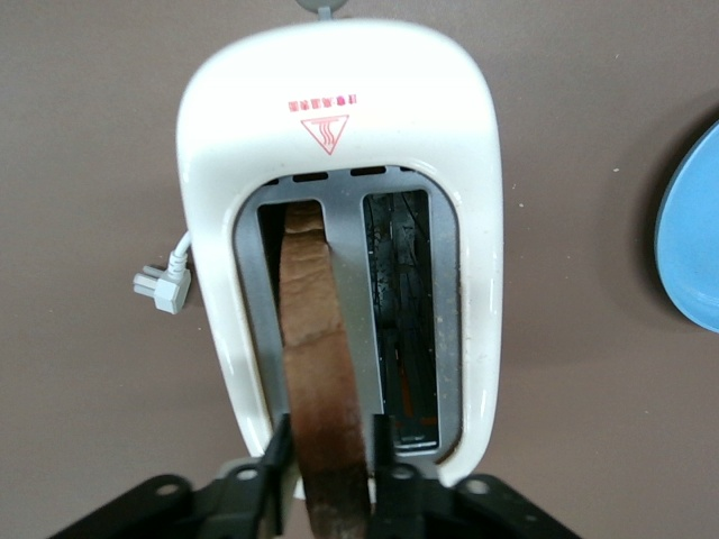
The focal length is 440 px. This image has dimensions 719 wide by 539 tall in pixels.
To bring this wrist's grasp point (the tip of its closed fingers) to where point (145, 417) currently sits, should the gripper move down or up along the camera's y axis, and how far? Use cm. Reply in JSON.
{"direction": "down", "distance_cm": 6.9}

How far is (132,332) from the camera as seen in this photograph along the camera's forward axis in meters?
0.36

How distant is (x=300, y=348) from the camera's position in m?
0.12

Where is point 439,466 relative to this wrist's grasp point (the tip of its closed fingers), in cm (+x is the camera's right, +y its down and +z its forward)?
(4.8, 3.2, 4.8)

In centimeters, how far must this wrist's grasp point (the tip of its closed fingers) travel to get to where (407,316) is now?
6.3

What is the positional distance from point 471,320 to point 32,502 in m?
0.50

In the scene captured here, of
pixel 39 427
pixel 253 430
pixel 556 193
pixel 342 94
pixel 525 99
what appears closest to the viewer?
pixel 342 94

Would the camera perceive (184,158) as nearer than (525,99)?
Yes

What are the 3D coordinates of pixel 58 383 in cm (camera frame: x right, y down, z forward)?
(-26.9, 9.7, 38.1)

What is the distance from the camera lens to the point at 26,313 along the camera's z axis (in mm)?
355

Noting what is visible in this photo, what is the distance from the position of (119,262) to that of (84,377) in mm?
120

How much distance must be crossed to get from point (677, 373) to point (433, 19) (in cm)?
36.3

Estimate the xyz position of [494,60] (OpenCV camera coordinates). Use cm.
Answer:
(8.9, -14.5, 29.3)

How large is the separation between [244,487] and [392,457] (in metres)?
0.04

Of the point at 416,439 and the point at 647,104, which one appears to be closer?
the point at 416,439

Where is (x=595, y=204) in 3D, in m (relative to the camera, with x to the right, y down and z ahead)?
(0.177, -0.053, 0.329)

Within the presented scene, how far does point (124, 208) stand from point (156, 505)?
278 millimetres

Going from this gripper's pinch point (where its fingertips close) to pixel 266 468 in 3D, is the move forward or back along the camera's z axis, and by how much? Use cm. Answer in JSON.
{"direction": "back", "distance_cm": 4.3}

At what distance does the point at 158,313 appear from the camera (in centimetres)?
35.6

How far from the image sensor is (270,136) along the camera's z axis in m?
0.15

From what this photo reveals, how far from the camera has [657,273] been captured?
1.147ft

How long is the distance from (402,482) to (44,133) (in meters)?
0.34

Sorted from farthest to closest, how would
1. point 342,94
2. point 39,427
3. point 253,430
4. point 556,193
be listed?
point 39,427 → point 556,193 → point 253,430 → point 342,94

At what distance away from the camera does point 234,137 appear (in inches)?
6.04

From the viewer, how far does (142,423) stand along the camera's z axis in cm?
39.8

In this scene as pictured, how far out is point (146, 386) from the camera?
38.3cm

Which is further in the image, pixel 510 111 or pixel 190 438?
pixel 190 438
